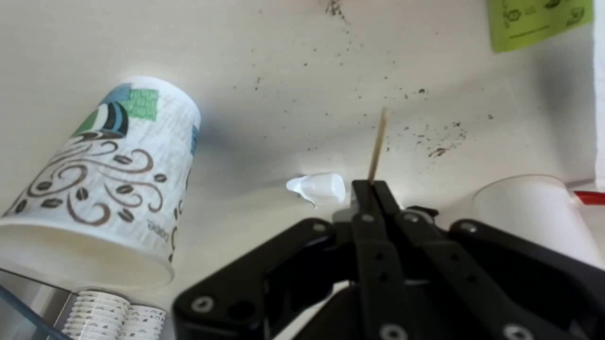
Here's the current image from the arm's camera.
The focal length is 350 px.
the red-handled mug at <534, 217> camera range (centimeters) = 27.0
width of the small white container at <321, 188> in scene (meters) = 0.027
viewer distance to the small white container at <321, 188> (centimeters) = 28.8
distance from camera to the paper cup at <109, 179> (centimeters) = 16.9
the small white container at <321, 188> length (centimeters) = 4.2
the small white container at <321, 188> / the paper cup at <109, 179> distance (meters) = 0.162
